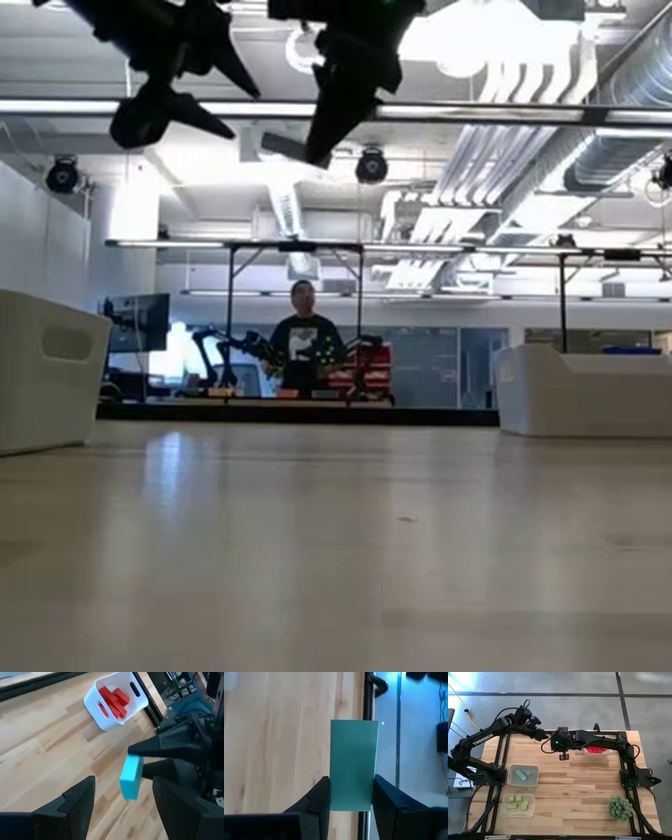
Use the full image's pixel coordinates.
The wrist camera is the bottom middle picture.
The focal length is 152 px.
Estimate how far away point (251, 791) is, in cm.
28.4
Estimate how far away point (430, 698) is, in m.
2.361
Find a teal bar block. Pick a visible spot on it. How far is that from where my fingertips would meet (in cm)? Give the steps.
Where the fingertips would meet: pixel (349, 781), depth: about 10.9 cm
Teal bar block: pixel (354, 760), depth: about 9.3 cm
Forward = object depth - fingertip depth = 9.3 - 10.9 = -1.6 cm
Right of the fingertips: about 0.1 cm
Down from the fingertips: about -1.6 cm
Distance = sqrt(forward^2 + right^2 + down^2) = sqrt((-1.6)^2 + 0.1^2 + (-1.6)^2) = 2.3 cm
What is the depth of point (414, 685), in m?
2.147
